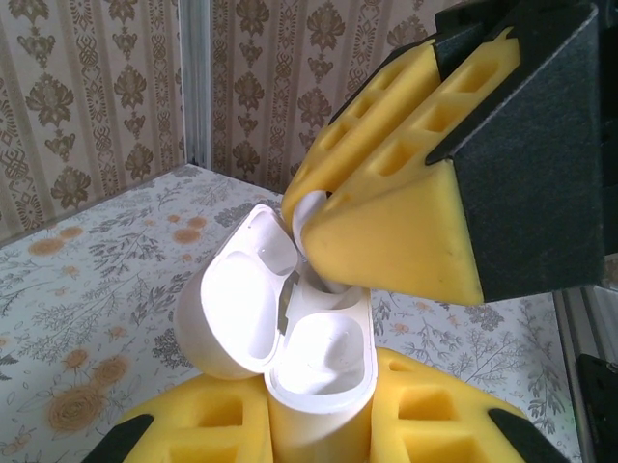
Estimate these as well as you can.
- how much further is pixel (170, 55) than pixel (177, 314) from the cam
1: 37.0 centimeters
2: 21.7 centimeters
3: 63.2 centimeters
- 3
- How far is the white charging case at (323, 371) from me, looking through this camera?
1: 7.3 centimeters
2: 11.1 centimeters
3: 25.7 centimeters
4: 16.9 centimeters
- 1
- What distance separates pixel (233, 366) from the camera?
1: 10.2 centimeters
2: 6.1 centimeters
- 2
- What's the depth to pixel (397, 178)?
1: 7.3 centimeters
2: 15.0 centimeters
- 1
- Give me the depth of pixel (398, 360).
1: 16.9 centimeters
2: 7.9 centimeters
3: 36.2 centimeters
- 2
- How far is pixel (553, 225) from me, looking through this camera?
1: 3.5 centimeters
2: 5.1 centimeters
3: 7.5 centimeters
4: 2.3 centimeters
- 3
